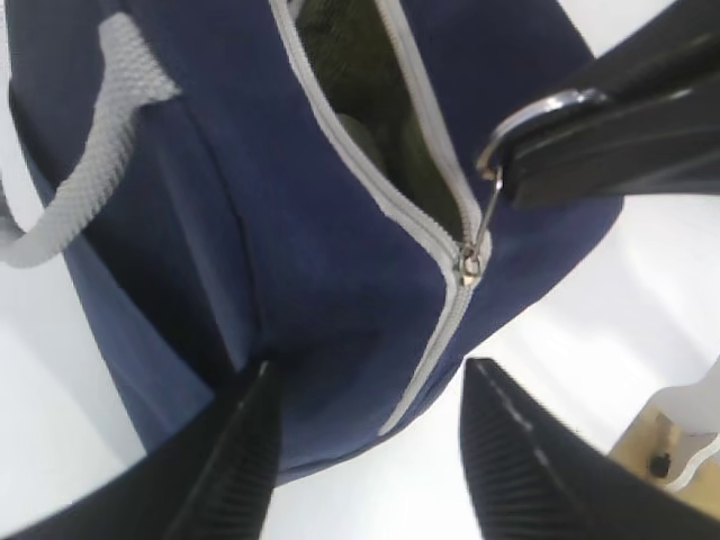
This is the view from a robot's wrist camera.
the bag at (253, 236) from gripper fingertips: 43 millimetres
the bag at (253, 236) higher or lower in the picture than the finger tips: higher
